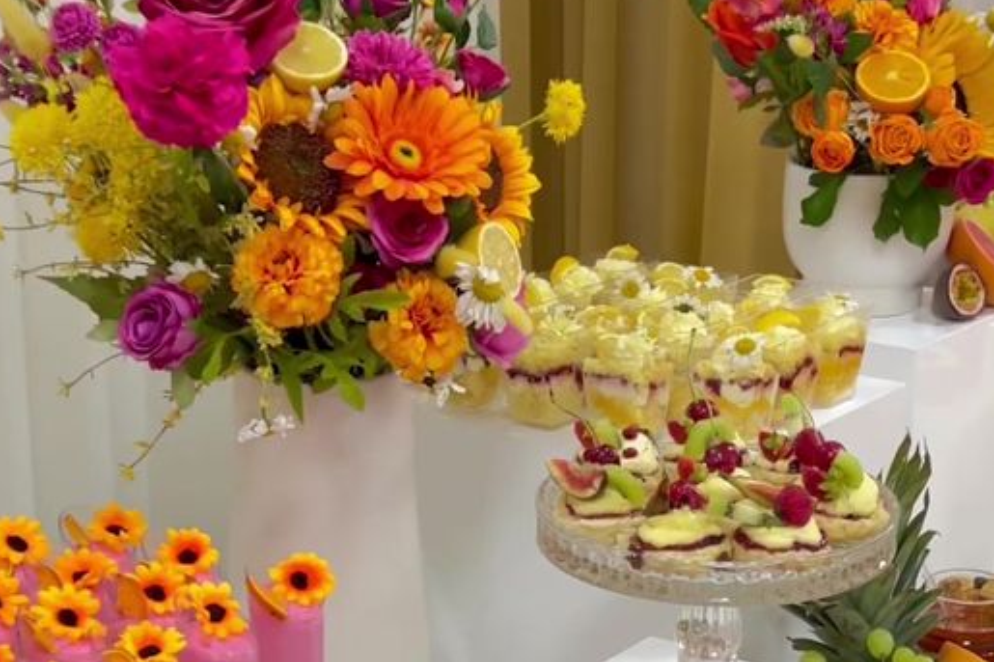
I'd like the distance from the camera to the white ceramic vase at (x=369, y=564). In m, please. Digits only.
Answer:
2.220
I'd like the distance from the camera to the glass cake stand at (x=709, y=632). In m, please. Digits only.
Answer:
2.167
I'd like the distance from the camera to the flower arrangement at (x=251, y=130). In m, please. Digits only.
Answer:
2.016
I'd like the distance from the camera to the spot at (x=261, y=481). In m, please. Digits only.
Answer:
2.179
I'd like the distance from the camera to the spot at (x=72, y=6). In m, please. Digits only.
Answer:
2.066
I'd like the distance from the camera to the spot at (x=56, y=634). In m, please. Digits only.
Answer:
1.877
